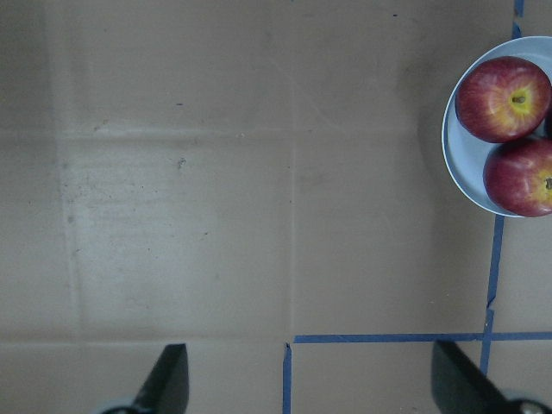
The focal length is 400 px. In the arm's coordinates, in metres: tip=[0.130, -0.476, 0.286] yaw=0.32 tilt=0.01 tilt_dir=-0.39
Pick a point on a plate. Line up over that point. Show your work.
Plate: at (464, 151)
Where the gripper would land: (286, 227)
Error right in the image ≈ 0.191 m
Error up in the image ≈ 0.080 m
Image right, in the arm's axes = (cos(yaw), sin(yaw)) = (cos(0.32), sin(0.32)) = (0.949, 0.315)
Image up, in the arm's axes = (-sin(yaw), cos(yaw)) = (-0.315, 0.949)
Move = error right × image right + error up × image up = 0.191 × (0.949, 0.315) + 0.080 × (-0.315, 0.949) = (0.156, 0.136) m
Target = tip + move = (0.130, -0.476) + (0.156, 0.136) = (0.286, -0.340) m
Distance to move = √(0.156² + 0.136²) = 0.207 m
Lined up to begin with (within 0.02 m)? 0.207 ≥ 0.02, so no
